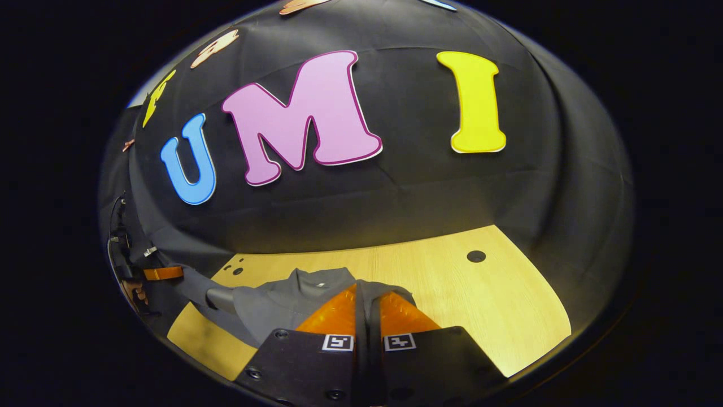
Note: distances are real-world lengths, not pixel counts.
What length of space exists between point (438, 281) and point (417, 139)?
0.369 m

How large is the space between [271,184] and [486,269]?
594 millimetres

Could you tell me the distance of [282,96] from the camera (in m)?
0.293

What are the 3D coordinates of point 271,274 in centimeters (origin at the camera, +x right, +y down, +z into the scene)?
(-31.3, 25.8, 52.8)

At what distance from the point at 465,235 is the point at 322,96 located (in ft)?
1.899

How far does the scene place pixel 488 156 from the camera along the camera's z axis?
1.163 ft

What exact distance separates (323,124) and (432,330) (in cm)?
39.6

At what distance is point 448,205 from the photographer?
45.5 centimetres

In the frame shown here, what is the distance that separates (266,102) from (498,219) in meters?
0.760

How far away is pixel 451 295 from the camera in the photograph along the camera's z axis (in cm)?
31.5

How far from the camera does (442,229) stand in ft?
1.685

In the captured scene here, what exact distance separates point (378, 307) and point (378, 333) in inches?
1.18

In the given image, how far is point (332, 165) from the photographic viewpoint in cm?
39.0

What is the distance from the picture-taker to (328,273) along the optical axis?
482 millimetres

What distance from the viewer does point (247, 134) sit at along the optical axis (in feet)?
1.109

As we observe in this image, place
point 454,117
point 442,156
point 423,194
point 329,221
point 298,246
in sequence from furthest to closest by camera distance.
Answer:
point 298,246, point 329,221, point 423,194, point 442,156, point 454,117

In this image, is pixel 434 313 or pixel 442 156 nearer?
pixel 434 313

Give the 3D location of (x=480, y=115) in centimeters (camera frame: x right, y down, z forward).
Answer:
(27.0, -23.9, 29.3)

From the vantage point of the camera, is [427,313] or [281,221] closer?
[427,313]

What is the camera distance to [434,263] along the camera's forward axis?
43.4cm

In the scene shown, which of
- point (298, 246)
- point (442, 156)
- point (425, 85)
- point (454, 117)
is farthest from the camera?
point (298, 246)

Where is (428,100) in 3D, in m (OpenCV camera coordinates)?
(0.138, -0.254, 0.294)

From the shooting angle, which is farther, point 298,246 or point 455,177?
point 298,246
